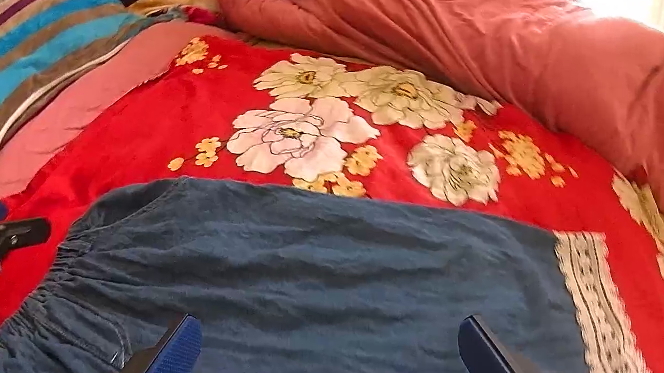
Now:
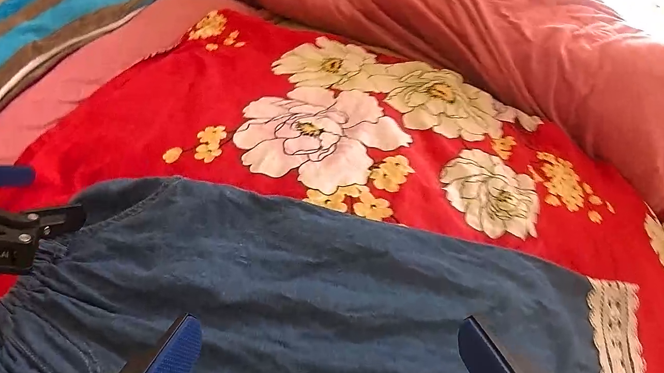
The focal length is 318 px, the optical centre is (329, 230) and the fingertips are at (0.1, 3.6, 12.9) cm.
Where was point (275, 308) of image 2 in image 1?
[273, 267]
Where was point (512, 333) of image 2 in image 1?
[480, 277]
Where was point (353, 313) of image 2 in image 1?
[337, 265]
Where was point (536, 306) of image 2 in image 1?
[501, 255]
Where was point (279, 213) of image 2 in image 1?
[272, 197]
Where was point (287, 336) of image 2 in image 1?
[284, 287]
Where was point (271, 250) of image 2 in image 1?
[268, 225]
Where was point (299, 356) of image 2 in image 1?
[295, 301]
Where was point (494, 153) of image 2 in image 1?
[455, 136]
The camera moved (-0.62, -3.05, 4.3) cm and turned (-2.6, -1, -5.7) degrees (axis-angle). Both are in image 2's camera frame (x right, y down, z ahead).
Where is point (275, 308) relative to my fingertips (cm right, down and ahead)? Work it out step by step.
Same point in image 1: (273, 267)
Lens distortion: small
With the camera's turn undone = (273, 267) rotated by (2.6, 1, 5.7) degrees = (276, 247)
Disparity in y = 247 - 308 = -61 px
Pixels from centre = 247 - 230 = 17 px
Depth = (focal length * move down - pixels from centre * move ahead) / disparity = (318 * (-3.05) - 17 * 4.3) / (-61) = (-969.9 - 73.1) / (-61) = -1043 / (-61) = 17.1 cm
Right of the camera ≈ -3.0 cm
Down from the camera ≈ 4.3 cm
From the fingertips = (right, down, depth) - fingertips = (-3.0, 4.3, 17.1) - (0.1, 3.6, 12.9) = (-3.1, 0.7, 4.2) cm
Between the fingers? no
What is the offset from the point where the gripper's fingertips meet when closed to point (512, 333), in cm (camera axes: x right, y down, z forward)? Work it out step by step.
Same point in image 1: (480, 277)
Lens distortion: too large to triangulate
Depth by eye ≈ 17.6 cm
Right of the camera ≈ 12.0 cm
Down from the camera ≈ 6.8 cm
From the fingertips = (right, down, depth) - fingertips = (12.0, 6.8, 17.6) - (0.1, 3.6, 12.9) = (11.9, 3.2, 4.7) cm
Between the fingers? no
